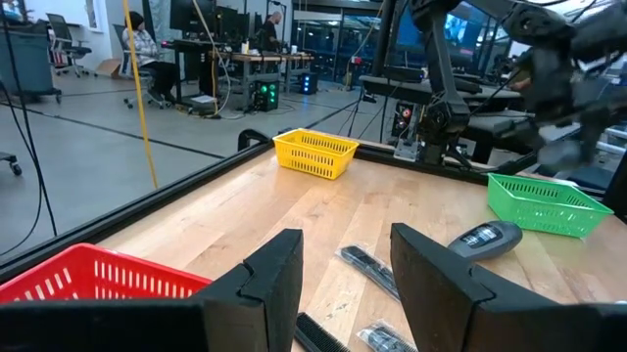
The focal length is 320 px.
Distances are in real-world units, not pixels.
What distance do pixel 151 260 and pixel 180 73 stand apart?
4.125 m

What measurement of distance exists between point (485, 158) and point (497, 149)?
0.050 m

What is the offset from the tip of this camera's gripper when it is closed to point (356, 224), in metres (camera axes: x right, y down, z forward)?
(0.049, 0.048, 0.363)

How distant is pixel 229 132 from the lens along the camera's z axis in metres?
3.251

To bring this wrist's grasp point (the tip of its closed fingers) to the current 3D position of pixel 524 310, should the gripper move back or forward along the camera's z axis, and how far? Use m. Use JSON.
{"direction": "back", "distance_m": 0.062}

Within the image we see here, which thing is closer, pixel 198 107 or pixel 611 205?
pixel 611 205

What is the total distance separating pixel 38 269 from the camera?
0.792 feet

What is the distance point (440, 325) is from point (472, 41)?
1.594 m

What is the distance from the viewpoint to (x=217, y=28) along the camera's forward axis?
3343 mm

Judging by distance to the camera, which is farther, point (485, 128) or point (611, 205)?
point (485, 128)

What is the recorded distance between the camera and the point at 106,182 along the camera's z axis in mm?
2001

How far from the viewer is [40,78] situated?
3355 millimetres

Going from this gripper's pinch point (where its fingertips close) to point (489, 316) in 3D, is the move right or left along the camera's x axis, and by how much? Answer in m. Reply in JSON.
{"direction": "right", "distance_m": 0.020}

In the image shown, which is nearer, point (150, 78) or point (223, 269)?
point (223, 269)

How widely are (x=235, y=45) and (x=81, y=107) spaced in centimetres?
187.8

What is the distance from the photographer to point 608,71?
0.432m

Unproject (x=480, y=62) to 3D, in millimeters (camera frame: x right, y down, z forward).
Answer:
(731, -523, 1400)

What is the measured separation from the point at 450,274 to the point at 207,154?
2743 millimetres

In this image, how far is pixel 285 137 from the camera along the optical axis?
0.687 meters

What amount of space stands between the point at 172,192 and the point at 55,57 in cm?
541.7

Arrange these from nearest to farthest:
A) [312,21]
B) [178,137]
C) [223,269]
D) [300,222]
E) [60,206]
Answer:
[223,269] → [300,222] → [60,206] → [178,137] → [312,21]

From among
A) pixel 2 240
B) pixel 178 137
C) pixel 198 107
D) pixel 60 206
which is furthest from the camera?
pixel 198 107

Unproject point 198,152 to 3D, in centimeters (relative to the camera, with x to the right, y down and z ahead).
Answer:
(-99.7, -23.2, 268.1)

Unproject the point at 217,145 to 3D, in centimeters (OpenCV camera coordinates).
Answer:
(-89.2, -30.8, 285.1)

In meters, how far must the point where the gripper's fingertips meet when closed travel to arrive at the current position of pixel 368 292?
0.257

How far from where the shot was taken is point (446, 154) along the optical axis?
2.420ft

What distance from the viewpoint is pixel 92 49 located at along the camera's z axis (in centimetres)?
451.2
